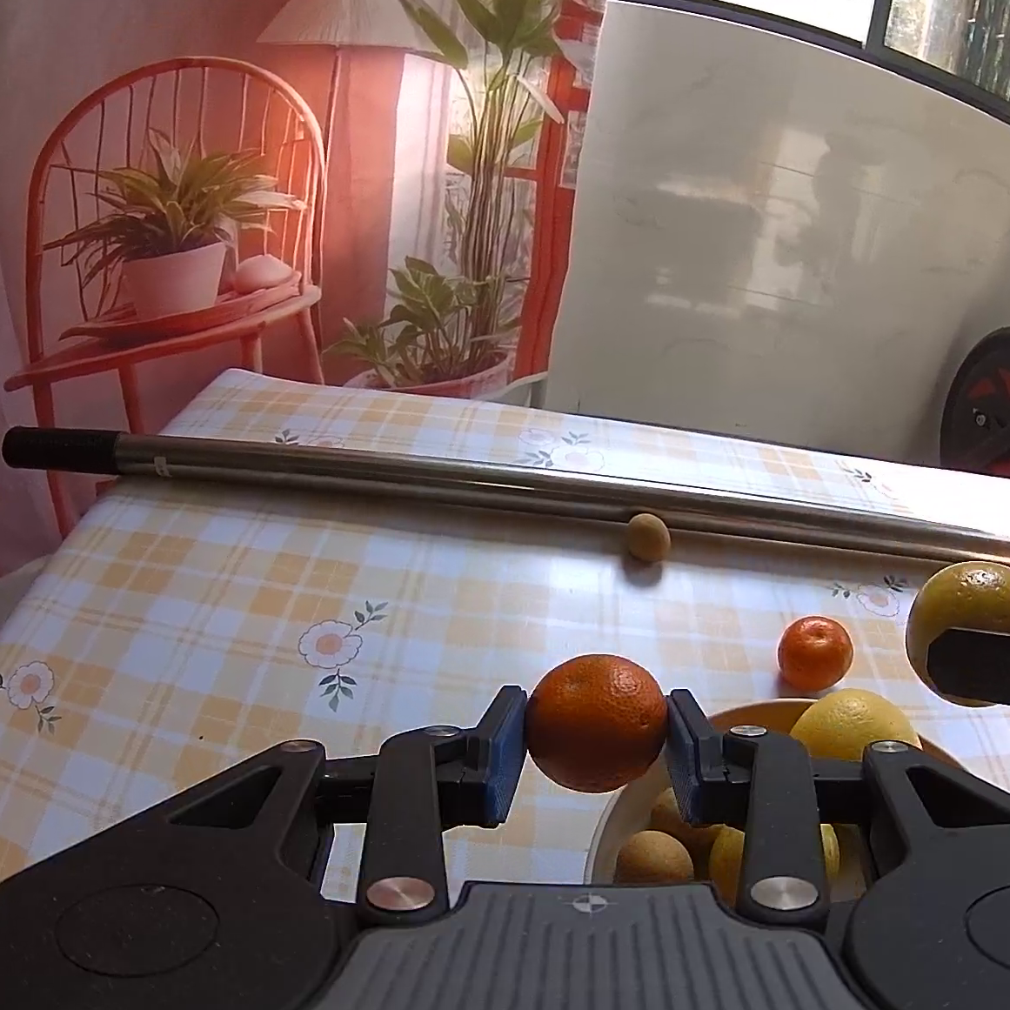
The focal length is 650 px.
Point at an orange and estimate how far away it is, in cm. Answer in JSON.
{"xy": [596, 715], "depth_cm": 13.4}
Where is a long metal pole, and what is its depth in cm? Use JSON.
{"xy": [93, 452], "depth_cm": 35.2}
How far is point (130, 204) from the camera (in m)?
0.536
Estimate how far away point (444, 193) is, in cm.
86.7
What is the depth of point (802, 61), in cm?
102.3
